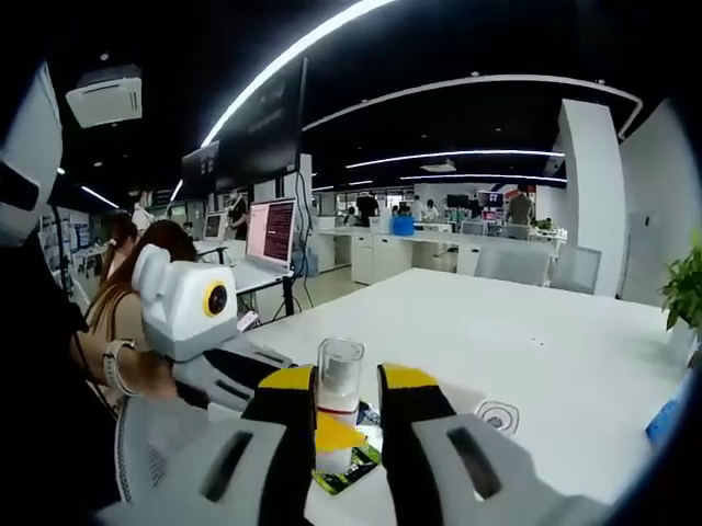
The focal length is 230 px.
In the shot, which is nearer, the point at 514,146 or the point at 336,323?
the point at 336,323

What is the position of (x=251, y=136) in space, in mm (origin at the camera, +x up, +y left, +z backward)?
(417, 319, -632)

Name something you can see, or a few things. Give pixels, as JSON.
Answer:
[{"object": "clear cap", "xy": [338, 378]}, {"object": "green-edged flat packet", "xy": [353, 471]}]

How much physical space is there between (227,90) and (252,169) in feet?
7.853

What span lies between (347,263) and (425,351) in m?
3.787

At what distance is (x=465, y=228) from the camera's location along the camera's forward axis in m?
3.444

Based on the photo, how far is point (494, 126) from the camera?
2690mm

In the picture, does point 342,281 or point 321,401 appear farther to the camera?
point 342,281

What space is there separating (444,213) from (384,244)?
291.2 cm

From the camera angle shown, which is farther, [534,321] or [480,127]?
[480,127]

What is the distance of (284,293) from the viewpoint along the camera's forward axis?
0.893 meters

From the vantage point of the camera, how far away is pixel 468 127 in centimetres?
298.2

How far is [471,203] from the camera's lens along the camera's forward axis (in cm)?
456.8

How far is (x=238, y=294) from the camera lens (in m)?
0.579

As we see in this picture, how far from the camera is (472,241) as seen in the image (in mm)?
2394

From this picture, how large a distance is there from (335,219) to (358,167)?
1839mm

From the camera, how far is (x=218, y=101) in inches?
80.22

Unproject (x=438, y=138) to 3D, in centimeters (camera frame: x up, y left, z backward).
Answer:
(238.9, -171.5, -374.6)
